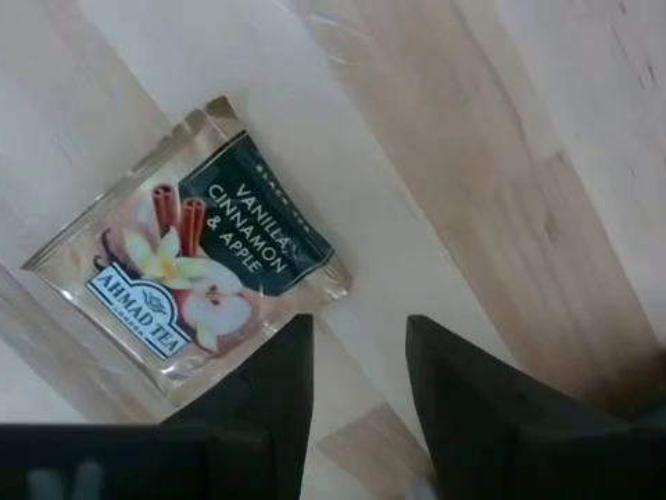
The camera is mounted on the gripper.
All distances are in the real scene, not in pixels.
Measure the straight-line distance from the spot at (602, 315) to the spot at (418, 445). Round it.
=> 8 cm
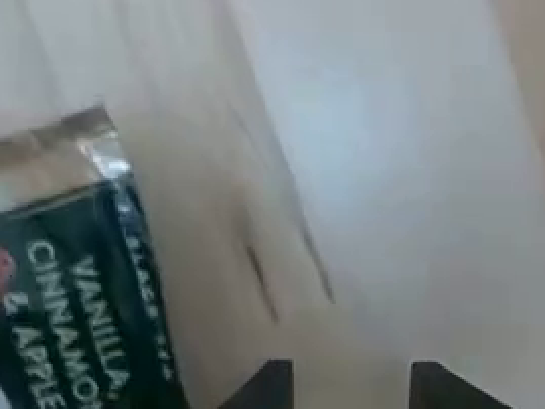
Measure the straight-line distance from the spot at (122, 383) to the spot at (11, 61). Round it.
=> 5 cm
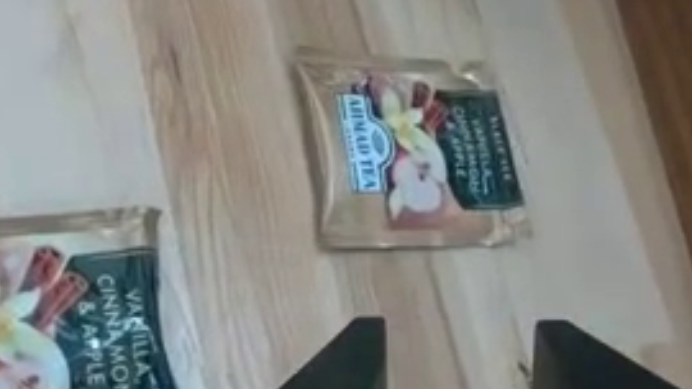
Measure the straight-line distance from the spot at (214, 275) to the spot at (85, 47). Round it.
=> 7 cm
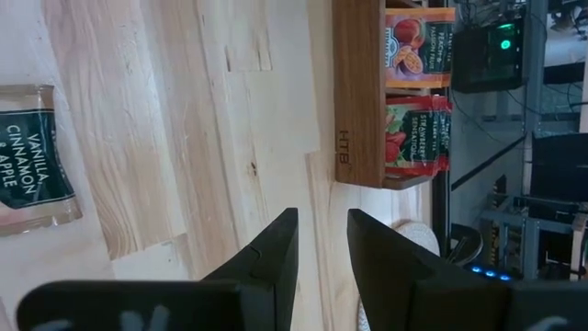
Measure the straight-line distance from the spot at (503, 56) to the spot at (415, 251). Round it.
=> 281 cm
